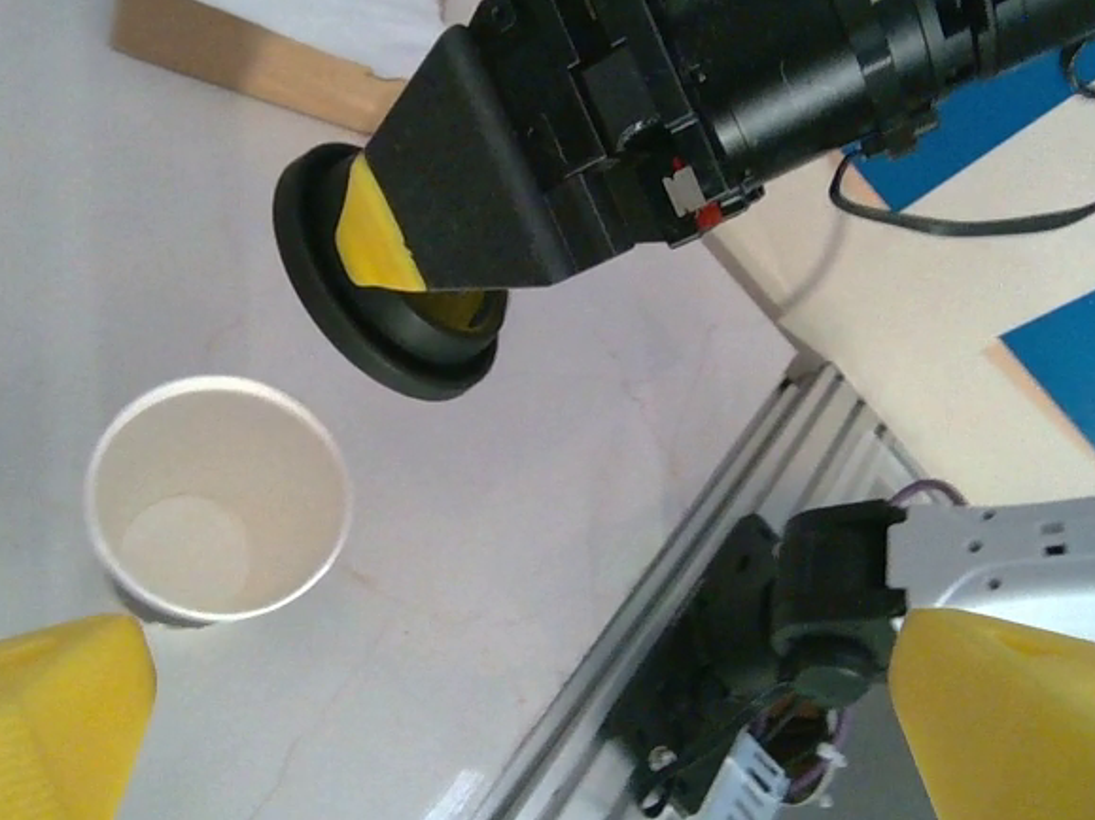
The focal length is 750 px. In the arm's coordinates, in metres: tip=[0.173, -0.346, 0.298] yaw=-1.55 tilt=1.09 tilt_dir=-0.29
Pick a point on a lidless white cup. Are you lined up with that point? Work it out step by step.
Lidless white cup: pixel (218, 488)
Going straight down, the gripper lands at: (180, 778)
Gap right in the image ≈ -0.011 m (measured parallel to the ground, though from here the point appears right of the landing spot)
Gap up in the image ≈ 0.119 m
Image right, in the arm's axes = (cos(yaw), sin(yaw)) = (cos(-1.55), sin(-1.55)) = (0.021, -1.000)
Image up, in the arm's axes = (-sin(yaw), cos(yaw)) = (1.000, 0.021)
Move = gap right × image right + gap up × image up = -0.011 × (0.021, -1.000) + 0.119 × (1.000, 0.021) = (0.119, 0.013) m
Target = tip + move = (0.173, -0.346) + (0.119, 0.013) = (0.292, -0.333) m
Length of the move = √(0.119² + 0.013²) = 0.120 m
Lined up (within 0.02 m)? 0.120 ≥ 0.02, so no
